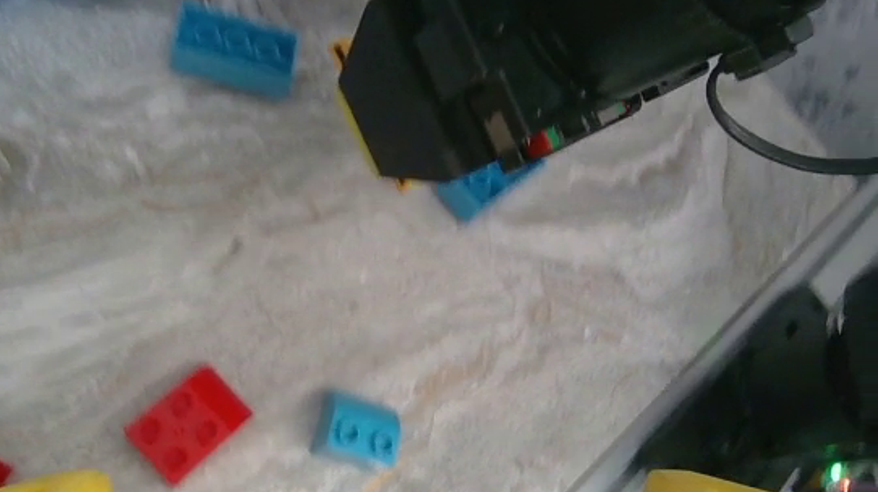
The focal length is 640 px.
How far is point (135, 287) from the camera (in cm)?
29.4
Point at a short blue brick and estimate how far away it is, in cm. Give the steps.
Pixel: (224, 49)
Edges: (177, 35), (294, 69)
Size in the image = √((294 - 177)² + (69 - 35)²) = 122 px
Real size ≈ 6.2 cm
Depth = focal length · real size / size in the image = 640 · 6.2 / 122 = 32.5 cm
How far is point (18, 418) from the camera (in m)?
0.26
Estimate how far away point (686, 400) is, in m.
0.37
